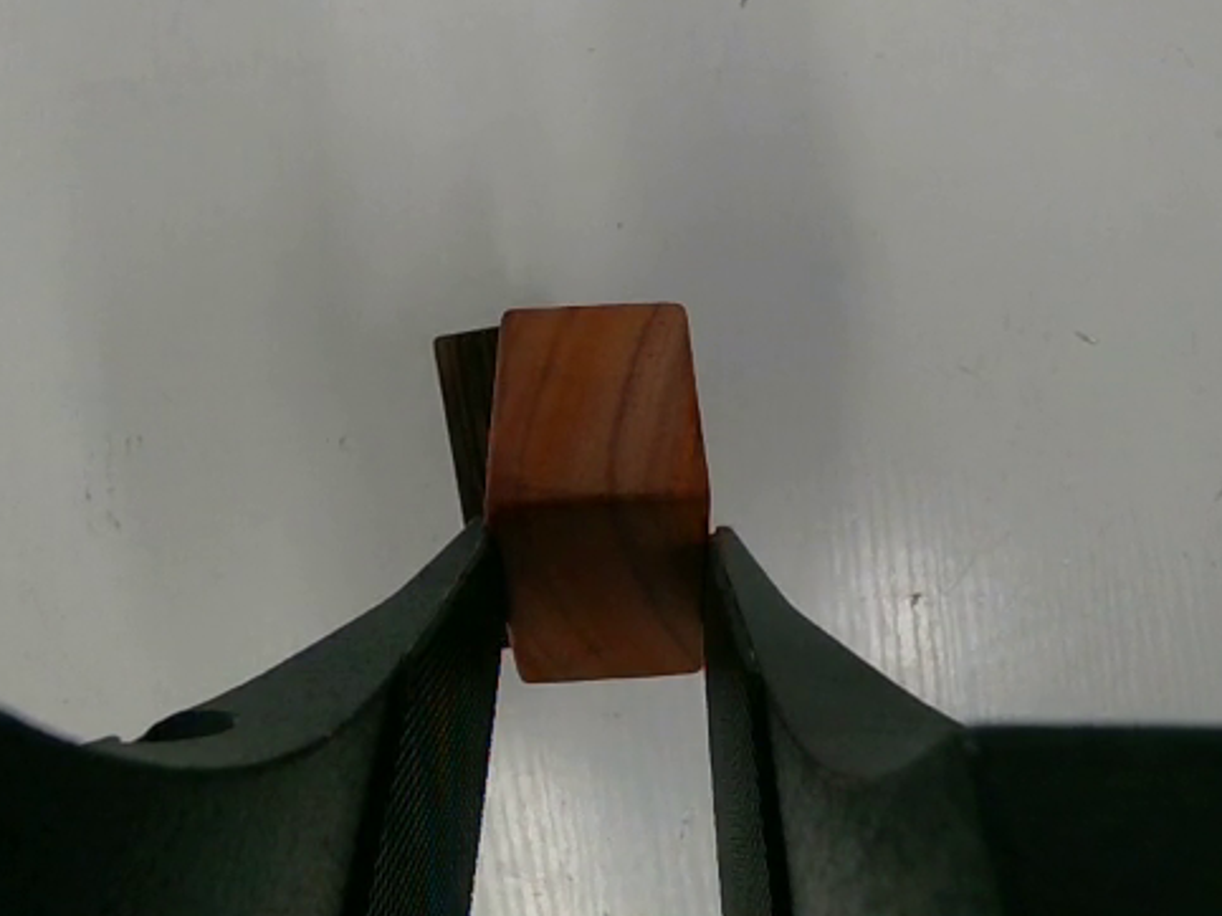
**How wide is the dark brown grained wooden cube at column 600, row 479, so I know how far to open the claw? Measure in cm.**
3.0 cm

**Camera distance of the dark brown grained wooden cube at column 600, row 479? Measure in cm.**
13.2 cm

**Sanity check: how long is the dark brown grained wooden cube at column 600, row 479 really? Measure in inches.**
2.3 in

